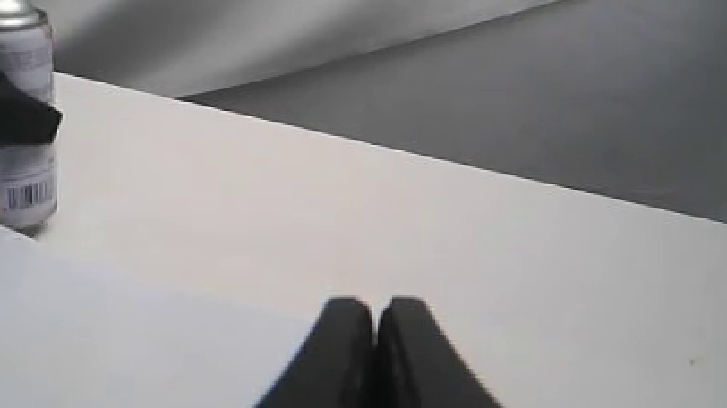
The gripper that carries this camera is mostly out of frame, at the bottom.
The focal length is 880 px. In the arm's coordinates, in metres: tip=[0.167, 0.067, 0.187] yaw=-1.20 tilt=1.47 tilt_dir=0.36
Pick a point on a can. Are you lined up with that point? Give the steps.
Can: at (2, 54)
Where the gripper would land if it went straight down: below the picture
Gap right in the picture ~ -0.191 m
Gap up in the picture ~ 0.381 m
Picture right, in the arm's axes = (cos(yaw), sin(yaw)) = (cos(-1.20), sin(-1.20)) = (0.362, -0.932)
Picture up, in the arm's axes = (-sin(yaw), cos(yaw)) = (0.932, 0.362)
Move = gap right * picture right + gap up * picture up = -0.191 * (0.362, -0.932) + 0.381 * (0.932, 0.362) = (0.286, 0.316) m
Goal = tip + move = (0.167, 0.067) + (0.286, 0.316) = (0.453, 0.383) m
Length of the move = sqrt(0.286**2 + 0.316**2) = 0.426 m
Lined up (within 0.02 m)? 0.426 >= 0.02, so no
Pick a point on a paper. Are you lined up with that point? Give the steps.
Paper: at (6, 376)
Where the gripper would land if it went straight down: below the picture
Gap right in the picture ~ -0.158 m
Gap up in the picture ~ 0.254 m
Picture right, in the arm's axes = (cos(yaw), sin(yaw)) = (cos(-1.20), sin(-1.20)) = (0.362, -0.932)
Picture up, in the arm's axes = (-sin(yaw), cos(yaw)) = (0.932, 0.362)
Move = gap right * picture right + gap up * picture up = -0.158 * (0.362, -0.932) + 0.254 * (0.932, 0.362) = (0.180, 0.239) m
Goal = tip + move = (0.167, 0.067) + (0.180, 0.239) = (0.347, 0.306) m
Length of the move = sqrt(0.180**2 + 0.239**2) = 0.299 m
Lined up (within 0.02 m)? 0.299 >= 0.02, so no
